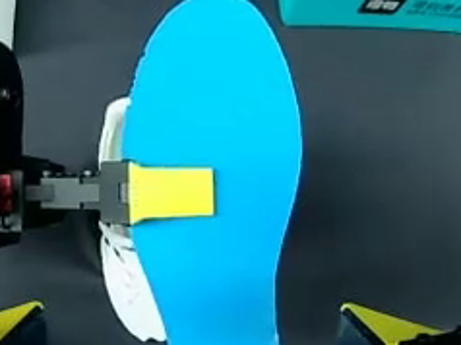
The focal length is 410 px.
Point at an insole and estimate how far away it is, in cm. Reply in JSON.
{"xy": [214, 103], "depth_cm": 19.3}
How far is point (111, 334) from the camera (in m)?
0.510
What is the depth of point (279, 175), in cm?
19.1
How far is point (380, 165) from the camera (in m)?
0.515
